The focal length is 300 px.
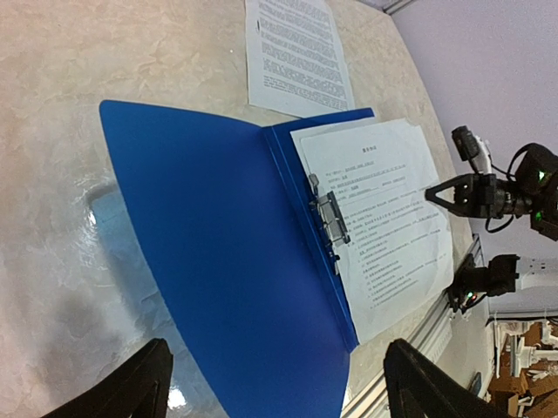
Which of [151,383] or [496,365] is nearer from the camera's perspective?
[151,383]

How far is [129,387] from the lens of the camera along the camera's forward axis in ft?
0.206

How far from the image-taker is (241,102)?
0.335 meters

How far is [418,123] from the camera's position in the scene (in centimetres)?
61.7

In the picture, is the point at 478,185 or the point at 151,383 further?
the point at 478,185

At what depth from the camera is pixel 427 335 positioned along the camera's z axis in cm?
48.9

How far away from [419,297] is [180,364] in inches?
16.19

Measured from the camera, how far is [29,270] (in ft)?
0.586

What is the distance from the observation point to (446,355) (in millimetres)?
533

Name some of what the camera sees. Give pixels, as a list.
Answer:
- cover (219, 262)

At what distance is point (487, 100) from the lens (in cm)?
62.0

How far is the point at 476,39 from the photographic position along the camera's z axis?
0.590 m

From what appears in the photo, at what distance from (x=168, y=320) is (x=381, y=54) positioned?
66.0cm

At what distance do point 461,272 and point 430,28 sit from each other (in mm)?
680

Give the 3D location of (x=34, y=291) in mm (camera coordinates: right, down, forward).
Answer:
(-196, 70, 178)

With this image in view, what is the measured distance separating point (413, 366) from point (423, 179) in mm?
522

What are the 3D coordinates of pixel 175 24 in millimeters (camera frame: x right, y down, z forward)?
(-122, -217, 299)

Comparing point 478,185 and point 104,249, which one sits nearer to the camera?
point 104,249
